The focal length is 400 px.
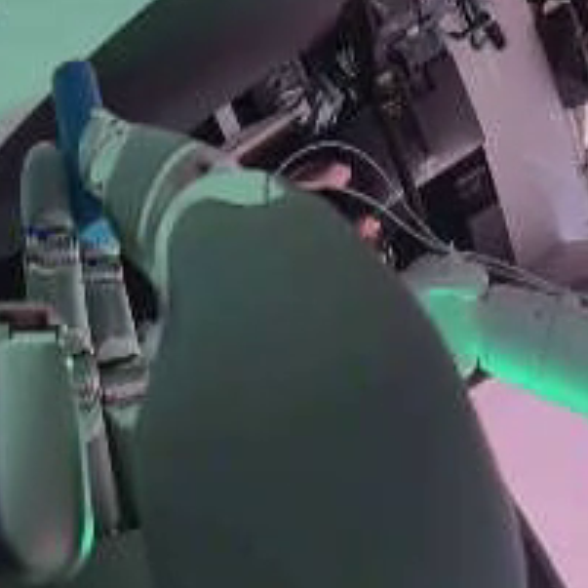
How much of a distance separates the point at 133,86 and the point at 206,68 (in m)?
0.111

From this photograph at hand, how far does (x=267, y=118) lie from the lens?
5.377ft

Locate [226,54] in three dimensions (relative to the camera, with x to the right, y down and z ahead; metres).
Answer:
(-0.065, -0.212, 0.400)

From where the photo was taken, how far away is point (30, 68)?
6.79 inches

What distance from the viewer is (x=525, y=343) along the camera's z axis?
420 millimetres

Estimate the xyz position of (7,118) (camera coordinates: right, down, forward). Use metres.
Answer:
(-0.179, -0.094, 0.196)

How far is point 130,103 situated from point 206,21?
0.103 m

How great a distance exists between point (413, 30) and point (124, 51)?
1431 millimetres

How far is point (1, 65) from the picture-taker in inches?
5.81

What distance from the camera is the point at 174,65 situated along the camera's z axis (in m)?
0.335

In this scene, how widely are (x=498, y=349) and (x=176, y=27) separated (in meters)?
0.433

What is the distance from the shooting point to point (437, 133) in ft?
4.663

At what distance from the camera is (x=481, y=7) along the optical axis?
1.259 m

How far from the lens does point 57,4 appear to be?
143 mm

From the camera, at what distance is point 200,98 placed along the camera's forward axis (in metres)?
0.486

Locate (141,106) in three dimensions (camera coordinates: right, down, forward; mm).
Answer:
(-152, -158, 369)
